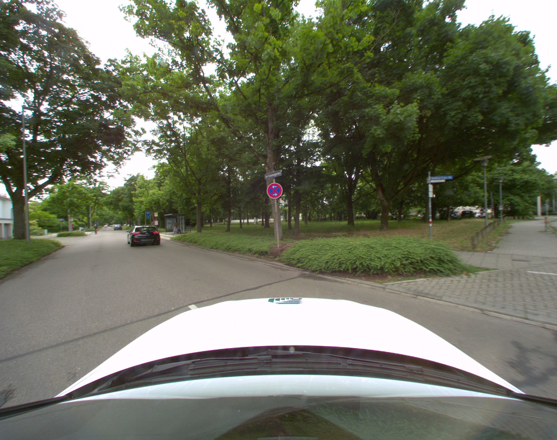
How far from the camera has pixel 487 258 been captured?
21.7ft

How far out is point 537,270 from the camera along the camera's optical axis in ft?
16.7

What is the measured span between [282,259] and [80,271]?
23.5 ft

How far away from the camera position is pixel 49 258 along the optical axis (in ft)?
35.6

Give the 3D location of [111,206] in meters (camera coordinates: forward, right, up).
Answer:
(48.45, -39.73, 2.89)

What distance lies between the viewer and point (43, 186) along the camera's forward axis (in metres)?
14.4

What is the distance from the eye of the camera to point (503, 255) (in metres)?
6.79

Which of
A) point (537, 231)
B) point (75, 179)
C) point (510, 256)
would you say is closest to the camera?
point (510, 256)

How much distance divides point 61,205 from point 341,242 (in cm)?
4332

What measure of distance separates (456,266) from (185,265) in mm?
8392

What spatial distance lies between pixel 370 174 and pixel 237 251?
910cm

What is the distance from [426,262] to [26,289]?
10324 millimetres

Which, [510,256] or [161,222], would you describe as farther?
[161,222]

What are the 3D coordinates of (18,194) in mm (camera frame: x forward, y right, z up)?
(13658, -17307, 1572)

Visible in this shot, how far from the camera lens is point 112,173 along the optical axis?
67.2 ft

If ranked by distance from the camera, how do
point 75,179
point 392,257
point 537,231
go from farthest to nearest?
point 75,179 → point 537,231 → point 392,257

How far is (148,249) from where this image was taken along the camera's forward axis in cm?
1308

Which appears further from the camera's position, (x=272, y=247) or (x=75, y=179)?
(x=75, y=179)

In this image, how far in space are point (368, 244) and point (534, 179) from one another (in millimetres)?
34369

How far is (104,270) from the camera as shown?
7244 millimetres

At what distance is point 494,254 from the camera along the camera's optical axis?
7.11 metres

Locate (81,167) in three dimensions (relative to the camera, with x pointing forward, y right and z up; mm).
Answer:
(15798, -15213, 3798)

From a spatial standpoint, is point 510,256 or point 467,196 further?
point 467,196
